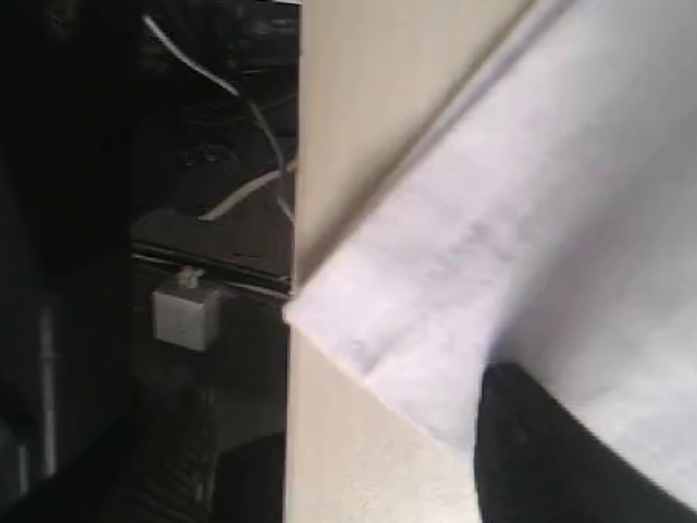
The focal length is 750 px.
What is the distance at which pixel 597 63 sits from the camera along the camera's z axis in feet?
0.328

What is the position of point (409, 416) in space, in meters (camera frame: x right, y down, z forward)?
(0.011, 0.027, 0.134)

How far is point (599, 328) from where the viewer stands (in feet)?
0.377

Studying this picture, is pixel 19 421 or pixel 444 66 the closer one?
pixel 444 66

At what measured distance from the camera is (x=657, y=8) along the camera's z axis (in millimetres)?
95

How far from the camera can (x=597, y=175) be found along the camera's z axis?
106 millimetres

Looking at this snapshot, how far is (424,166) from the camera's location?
0.375ft

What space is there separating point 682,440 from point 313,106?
0.076 m

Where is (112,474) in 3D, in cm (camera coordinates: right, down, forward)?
(-2.6, 2.3, 8.4)

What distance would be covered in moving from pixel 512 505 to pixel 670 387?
0.032 metres

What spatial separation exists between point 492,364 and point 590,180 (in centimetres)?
3.4

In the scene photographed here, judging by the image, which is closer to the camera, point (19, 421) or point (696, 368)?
point (696, 368)

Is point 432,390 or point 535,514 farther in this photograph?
point 432,390

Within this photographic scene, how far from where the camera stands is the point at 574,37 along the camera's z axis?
100mm

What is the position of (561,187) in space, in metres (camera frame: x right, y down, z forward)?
(0.030, -0.011, 0.108)

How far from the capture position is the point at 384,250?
12.3cm

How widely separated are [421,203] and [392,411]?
4.1cm

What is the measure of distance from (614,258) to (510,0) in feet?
0.129

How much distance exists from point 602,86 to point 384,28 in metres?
0.032

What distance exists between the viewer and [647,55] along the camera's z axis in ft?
0.320

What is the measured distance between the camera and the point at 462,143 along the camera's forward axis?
0.111m
